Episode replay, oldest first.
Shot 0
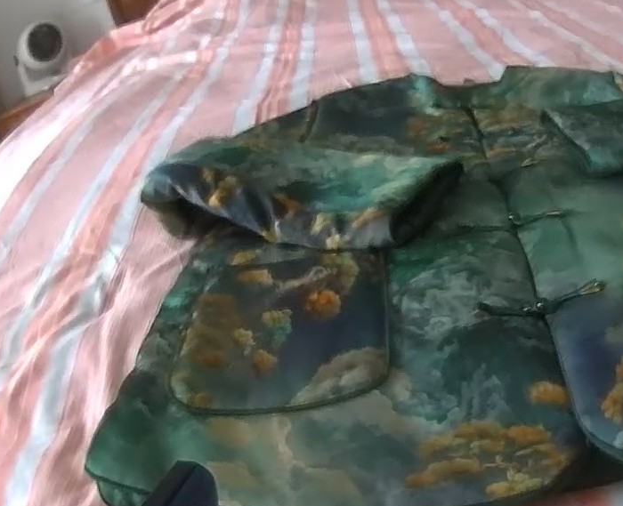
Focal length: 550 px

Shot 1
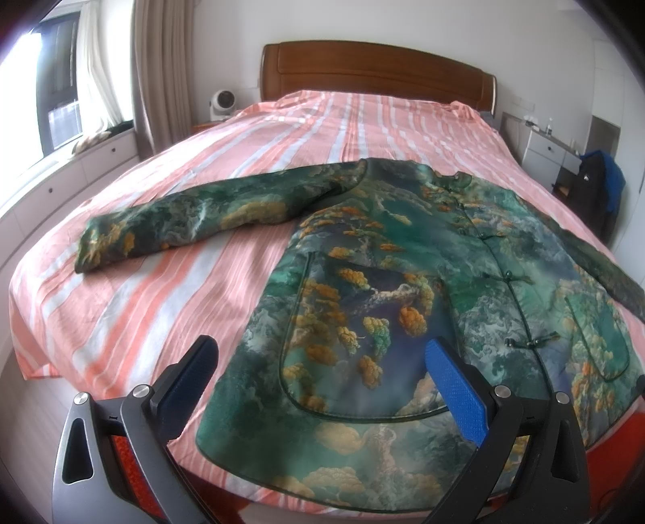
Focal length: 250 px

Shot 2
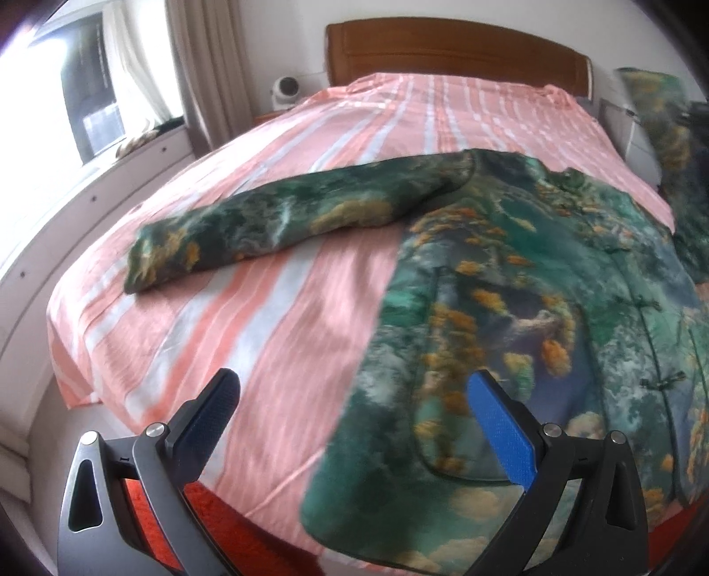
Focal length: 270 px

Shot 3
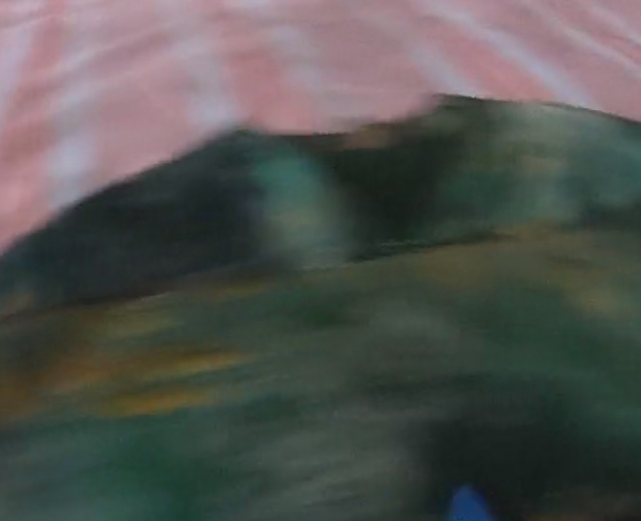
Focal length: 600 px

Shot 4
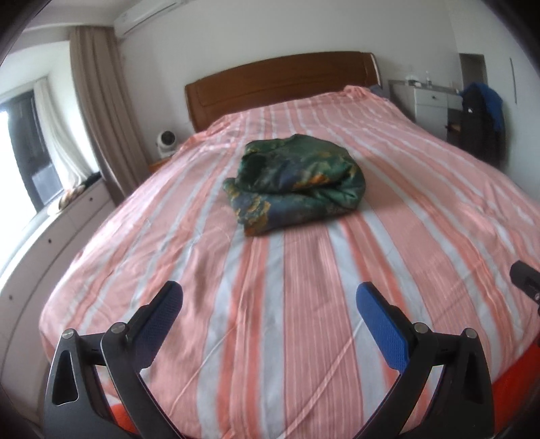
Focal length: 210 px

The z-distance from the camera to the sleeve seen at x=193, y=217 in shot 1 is 11.9 in.
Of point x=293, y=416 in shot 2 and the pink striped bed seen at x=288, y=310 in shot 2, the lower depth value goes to point x=293, y=416 in shot 2.
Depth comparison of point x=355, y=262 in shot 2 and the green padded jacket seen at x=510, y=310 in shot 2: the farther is point x=355, y=262 in shot 2.
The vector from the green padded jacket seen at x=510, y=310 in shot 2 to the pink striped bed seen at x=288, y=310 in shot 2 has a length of 6.9 in.
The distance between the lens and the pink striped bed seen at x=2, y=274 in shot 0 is 22.3 in.
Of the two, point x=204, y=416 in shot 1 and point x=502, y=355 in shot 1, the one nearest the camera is point x=204, y=416 in shot 1.
